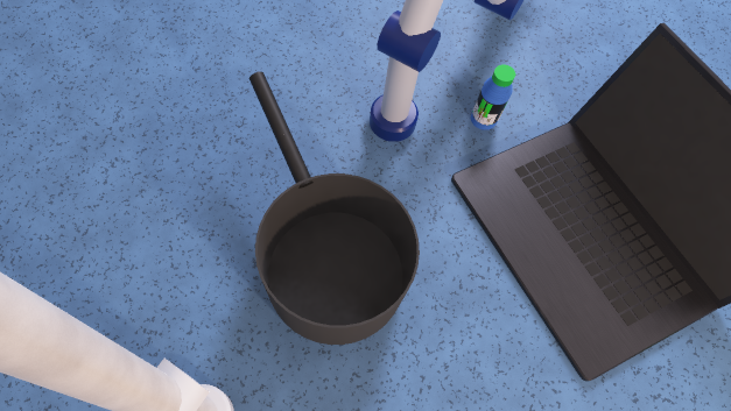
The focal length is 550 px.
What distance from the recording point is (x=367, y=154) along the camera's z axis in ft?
2.830

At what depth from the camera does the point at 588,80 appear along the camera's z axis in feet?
3.120

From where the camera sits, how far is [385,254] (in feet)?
2.594

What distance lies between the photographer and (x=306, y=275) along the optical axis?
0.769m

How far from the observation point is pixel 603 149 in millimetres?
860

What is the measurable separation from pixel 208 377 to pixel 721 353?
0.674 meters

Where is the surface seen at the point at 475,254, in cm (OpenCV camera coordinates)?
(15.5, 7.0, 80.5)

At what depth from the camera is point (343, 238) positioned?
79.6cm

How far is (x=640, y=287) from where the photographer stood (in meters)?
0.788

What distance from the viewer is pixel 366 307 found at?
0.756 meters

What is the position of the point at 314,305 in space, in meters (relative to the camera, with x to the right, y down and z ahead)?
(-0.071, 0.136, 0.752)

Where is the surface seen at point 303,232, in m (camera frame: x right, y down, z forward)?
(-0.091, 0.039, 0.796)

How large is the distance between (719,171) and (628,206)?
0.135 metres

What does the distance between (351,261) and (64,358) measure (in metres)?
0.501

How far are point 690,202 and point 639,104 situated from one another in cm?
14.8

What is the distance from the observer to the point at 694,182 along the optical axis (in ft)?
2.491
